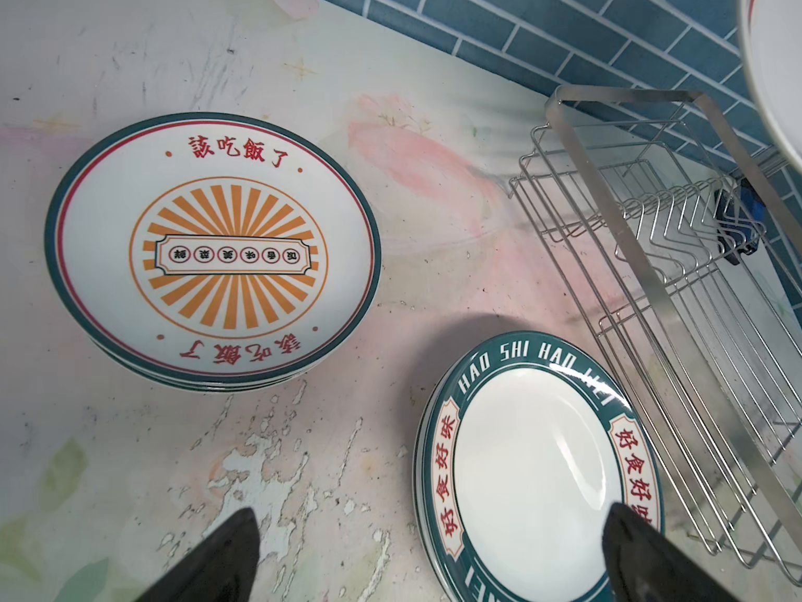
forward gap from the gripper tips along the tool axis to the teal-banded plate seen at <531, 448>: 15.5 centimeters
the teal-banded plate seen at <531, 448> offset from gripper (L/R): Right: 8.9 centimeters
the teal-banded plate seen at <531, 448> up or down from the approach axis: Down
